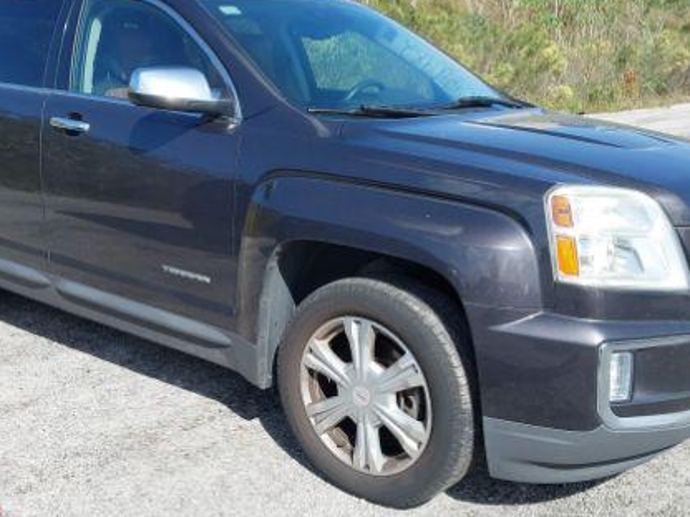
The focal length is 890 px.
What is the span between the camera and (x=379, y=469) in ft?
10.5

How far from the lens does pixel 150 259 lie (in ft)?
12.3

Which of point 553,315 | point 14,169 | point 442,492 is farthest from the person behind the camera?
point 14,169

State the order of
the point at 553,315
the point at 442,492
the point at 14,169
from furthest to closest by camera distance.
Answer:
the point at 14,169
the point at 442,492
the point at 553,315

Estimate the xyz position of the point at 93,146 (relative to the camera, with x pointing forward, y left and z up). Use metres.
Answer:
(3.87, 1.10, 0.49)

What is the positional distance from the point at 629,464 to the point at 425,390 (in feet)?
2.33

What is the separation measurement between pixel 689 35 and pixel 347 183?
980 inches

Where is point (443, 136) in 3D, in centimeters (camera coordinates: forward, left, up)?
(322, -35, 44)

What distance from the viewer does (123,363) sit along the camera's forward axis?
452 cm

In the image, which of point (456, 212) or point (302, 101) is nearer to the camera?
point (456, 212)

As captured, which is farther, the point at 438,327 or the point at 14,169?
the point at 14,169

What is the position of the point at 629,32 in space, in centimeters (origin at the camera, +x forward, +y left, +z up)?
(2242, -702, 559)

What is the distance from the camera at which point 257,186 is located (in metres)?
3.32

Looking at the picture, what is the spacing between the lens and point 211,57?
3621 millimetres

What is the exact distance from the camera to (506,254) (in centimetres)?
277

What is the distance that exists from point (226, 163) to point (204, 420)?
1.18 meters

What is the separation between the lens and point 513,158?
3.00m

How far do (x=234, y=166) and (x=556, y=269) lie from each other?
1.31 meters

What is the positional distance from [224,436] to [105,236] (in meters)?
1.03

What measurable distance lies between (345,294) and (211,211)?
697 mm

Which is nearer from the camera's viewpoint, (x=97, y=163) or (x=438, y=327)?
(x=438, y=327)

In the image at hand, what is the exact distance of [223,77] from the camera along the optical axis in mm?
3562

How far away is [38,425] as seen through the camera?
3800mm
